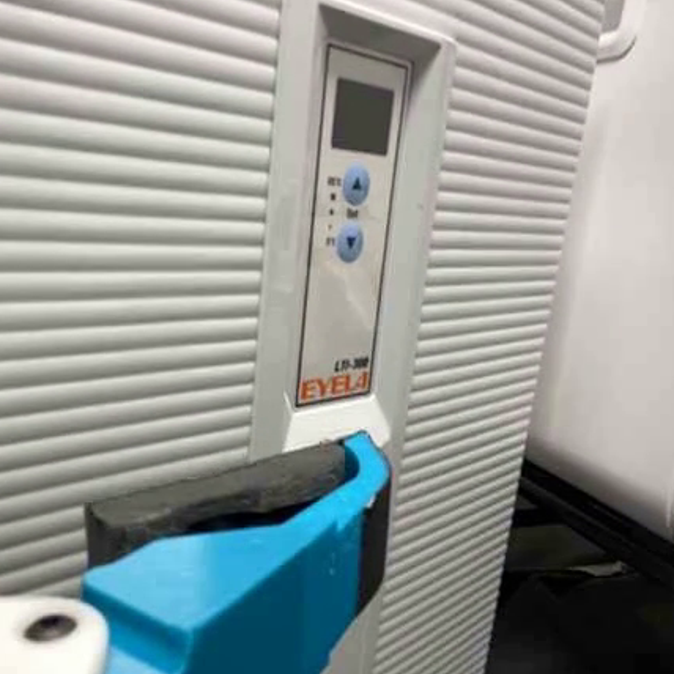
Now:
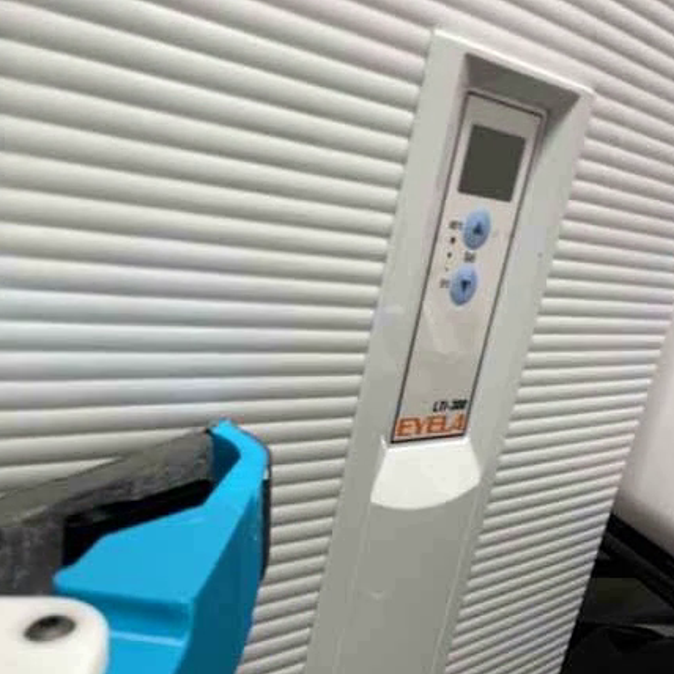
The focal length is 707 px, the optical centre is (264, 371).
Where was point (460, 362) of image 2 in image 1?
[357, 320]
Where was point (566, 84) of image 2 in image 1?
[425, 33]
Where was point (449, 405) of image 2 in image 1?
[351, 364]
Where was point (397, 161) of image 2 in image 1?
[264, 118]
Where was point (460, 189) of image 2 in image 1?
[333, 145]
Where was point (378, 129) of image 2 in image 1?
[241, 86]
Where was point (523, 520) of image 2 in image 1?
[439, 472]
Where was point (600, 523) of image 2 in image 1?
[514, 469]
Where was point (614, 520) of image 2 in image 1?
[530, 465]
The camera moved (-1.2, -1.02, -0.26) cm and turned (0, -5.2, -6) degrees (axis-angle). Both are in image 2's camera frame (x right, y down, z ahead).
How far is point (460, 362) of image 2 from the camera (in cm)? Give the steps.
In image 1: (357, 320)
Lens distortion: small
Corrected for the turn = (357, 320) rotated by (0, 5.2, 6) degrees = (428, 333)
Disparity in x = 428 - 460 = -32 px
Pixels from centre = 428 - 264 = 164 px
Depth = (focal length * move right - pixels from centre * move ahead) / disparity = (707 * (-1.2) - 164 * (-0.26)) / (-32) = (-848.4 - (-42.64)) / (-32) = -805.76 / (-32) = 25.2 cm
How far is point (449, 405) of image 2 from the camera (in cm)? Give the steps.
In image 1: (351, 364)
Lens distortion: small
Corrected for the turn = (351, 364) rotated by (0, 5.2, 6) degrees = (417, 377)
Disparity in x = 417 - 449 = -32 px
Pixels from centre = 417 - 264 = 153 px
Depth = (focal length * move right - pixels from centre * move ahead) / disparity = (707 * (-1.2) - 153 * (-0.26)) / (-32) = (-848.4 - (-39.78)) / (-32) = -808.62 / (-32) = 25.3 cm
